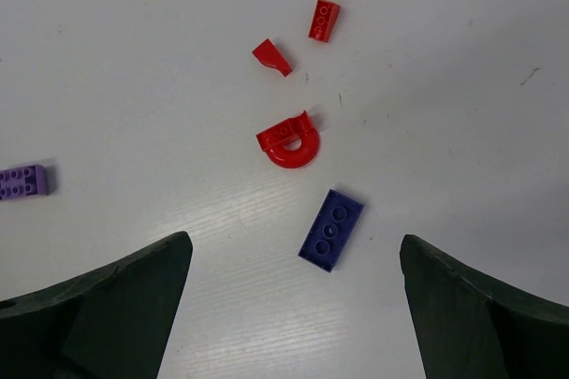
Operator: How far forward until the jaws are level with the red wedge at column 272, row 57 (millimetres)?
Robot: Roughly 220 millimetres.
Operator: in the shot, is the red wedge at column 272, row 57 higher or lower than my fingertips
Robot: Higher.
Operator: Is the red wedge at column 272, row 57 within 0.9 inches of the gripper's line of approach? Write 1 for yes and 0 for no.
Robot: 0
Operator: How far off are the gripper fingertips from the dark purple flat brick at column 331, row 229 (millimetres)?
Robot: Roughly 167 millimetres.
